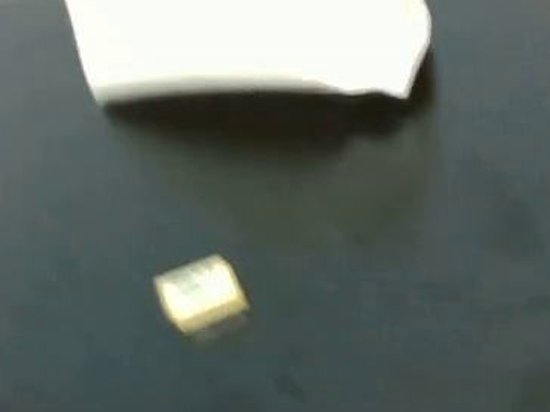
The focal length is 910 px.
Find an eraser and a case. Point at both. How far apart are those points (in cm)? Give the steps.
Eraser: at (199, 297), depth ≈ 43.6 cm
Case: at (245, 15), depth ≈ 52.9 cm
Gap in the image plane ≈ 16.4 cm
Depth gap = 52.9 − 43.6 = 9.3 cm
Distance = √(gap in the image plane² + depth gap²) = √(16.4² + 9.3²) = 18.9 cm
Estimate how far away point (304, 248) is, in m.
0.438
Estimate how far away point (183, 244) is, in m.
0.459
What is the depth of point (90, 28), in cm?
55.2
